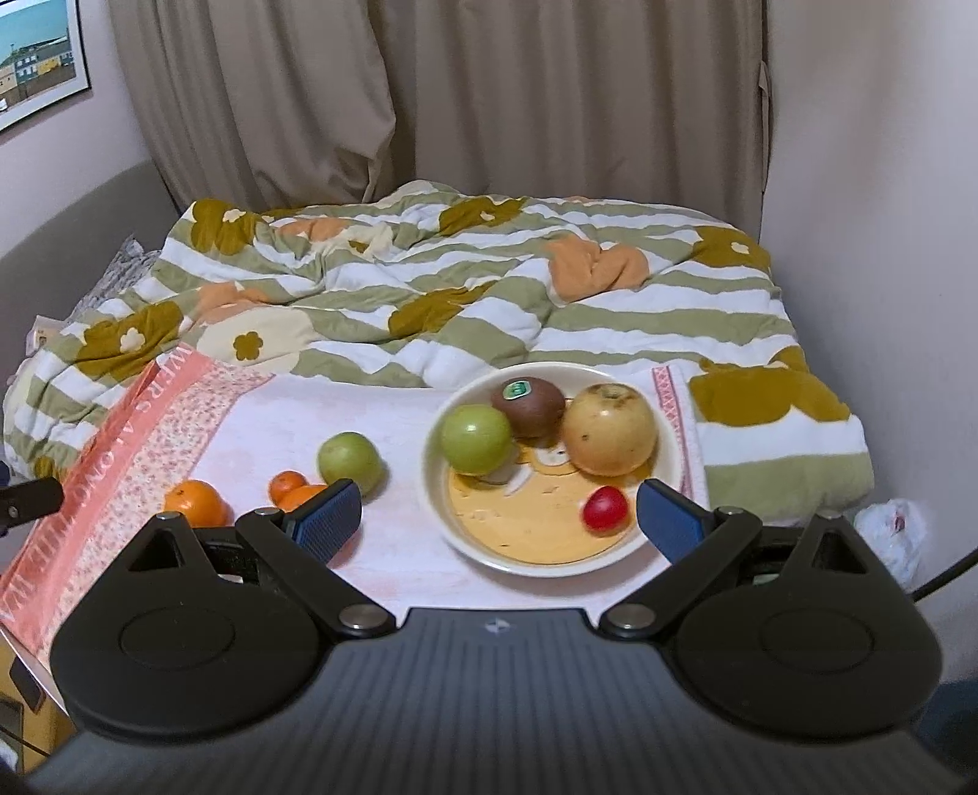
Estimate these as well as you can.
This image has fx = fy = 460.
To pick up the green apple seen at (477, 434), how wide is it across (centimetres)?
5.4
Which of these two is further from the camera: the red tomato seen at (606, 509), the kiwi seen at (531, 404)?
kiwi
